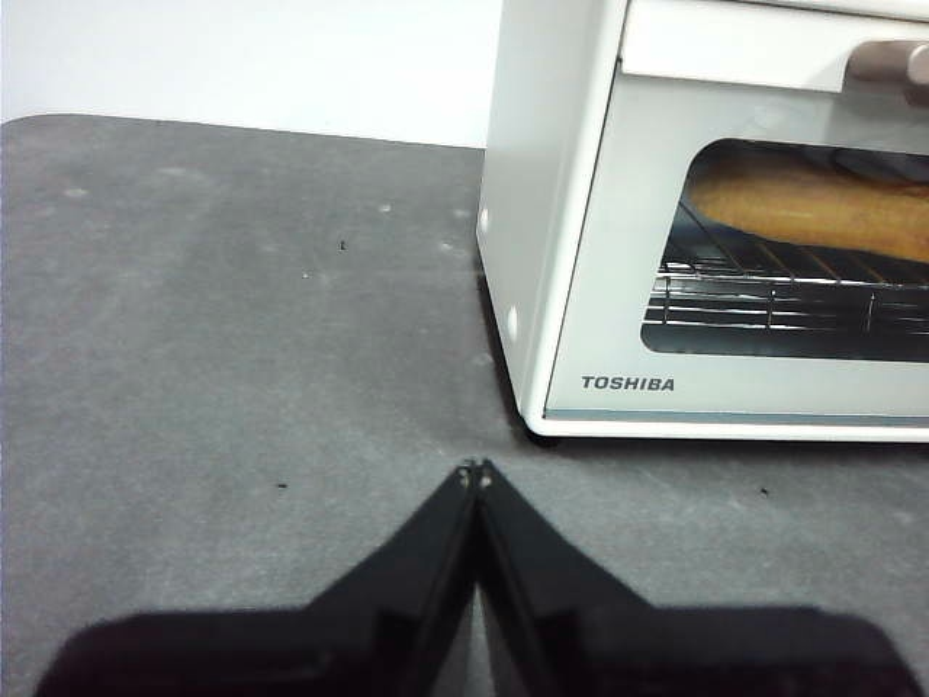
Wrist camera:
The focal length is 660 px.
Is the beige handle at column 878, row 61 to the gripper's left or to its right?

right

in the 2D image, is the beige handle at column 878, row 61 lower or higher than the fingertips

higher

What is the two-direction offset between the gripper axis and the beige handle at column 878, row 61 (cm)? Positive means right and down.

[12.2, -8.3]

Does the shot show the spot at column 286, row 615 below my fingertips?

yes

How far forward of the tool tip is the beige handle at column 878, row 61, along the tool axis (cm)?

11.4

